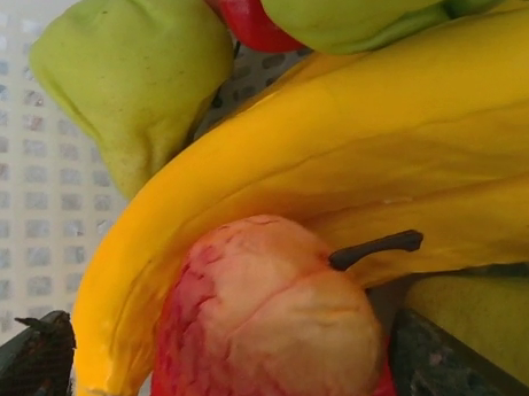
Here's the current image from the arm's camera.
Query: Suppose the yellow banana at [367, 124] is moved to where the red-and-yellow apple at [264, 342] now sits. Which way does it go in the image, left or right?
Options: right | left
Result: left
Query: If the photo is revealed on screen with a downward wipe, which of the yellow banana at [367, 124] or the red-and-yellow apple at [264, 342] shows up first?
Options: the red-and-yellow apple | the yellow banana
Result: the yellow banana
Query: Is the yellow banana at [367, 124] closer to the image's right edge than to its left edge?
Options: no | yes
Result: yes
